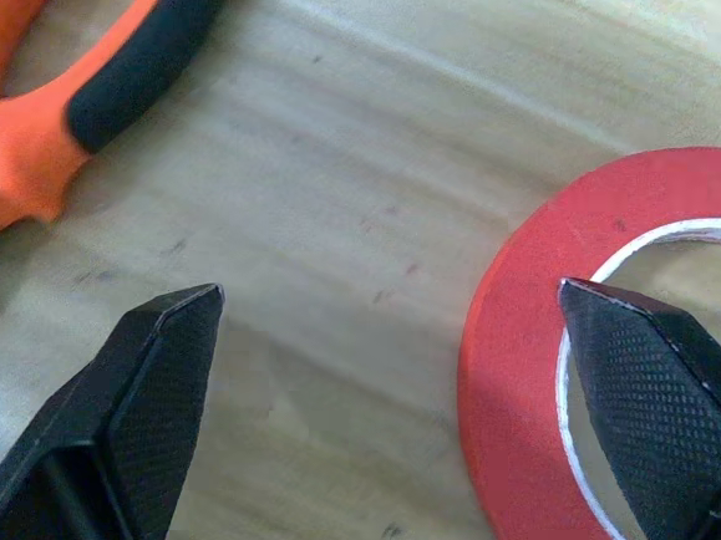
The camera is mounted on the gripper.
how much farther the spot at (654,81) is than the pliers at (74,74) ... 2.8 centimetres
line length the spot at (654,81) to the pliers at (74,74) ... 14.2 centimetres
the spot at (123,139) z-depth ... 11.5 centimetres
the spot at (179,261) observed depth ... 11.2 centimetres
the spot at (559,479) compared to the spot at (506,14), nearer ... the spot at (559,479)
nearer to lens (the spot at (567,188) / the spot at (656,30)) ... the spot at (567,188)
